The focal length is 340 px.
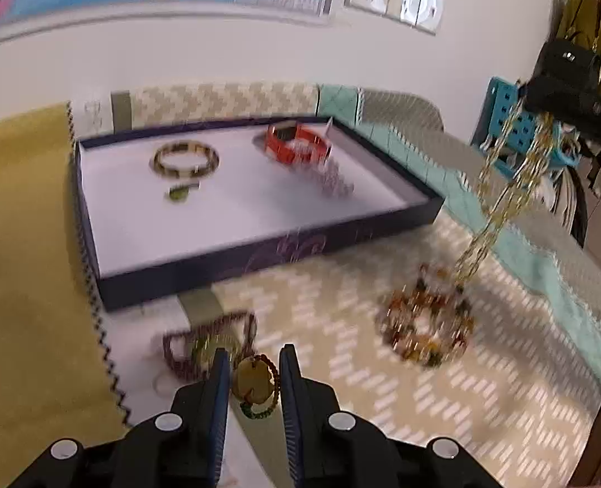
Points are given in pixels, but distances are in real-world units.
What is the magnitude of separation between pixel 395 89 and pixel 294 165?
1.276ft

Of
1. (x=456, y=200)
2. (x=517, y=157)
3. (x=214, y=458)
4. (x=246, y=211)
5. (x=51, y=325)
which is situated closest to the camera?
(x=214, y=458)

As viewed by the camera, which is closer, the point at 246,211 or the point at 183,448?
the point at 183,448

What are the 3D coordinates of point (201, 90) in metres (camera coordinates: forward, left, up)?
(0.376, 0.115, 0.192)

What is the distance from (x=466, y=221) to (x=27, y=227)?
42.0cm

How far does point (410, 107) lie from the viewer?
1.992 feet

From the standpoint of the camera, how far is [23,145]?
266mm

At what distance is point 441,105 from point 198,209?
0.68 m

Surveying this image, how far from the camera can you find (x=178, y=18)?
317mm

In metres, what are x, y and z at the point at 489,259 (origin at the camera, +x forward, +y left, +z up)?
(0.302, -0.189, -0.011)

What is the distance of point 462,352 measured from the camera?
0.21 meters

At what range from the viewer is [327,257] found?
0.814 ft

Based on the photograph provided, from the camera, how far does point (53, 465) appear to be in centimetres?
4.6

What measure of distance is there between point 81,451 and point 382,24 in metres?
0.63

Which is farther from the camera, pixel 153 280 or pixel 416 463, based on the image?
pixel 153 280

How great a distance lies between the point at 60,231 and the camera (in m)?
0.21

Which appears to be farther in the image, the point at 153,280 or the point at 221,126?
the point at 221,126

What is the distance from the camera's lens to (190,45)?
34.8cm

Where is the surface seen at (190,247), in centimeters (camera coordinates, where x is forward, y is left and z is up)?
(22.1, 7.4, -0.2)

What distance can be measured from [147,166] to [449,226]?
29.9cm

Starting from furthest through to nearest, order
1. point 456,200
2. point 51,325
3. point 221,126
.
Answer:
point 456,200 → point 221,126 → point 51,325

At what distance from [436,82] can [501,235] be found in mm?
454

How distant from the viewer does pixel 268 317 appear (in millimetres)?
195
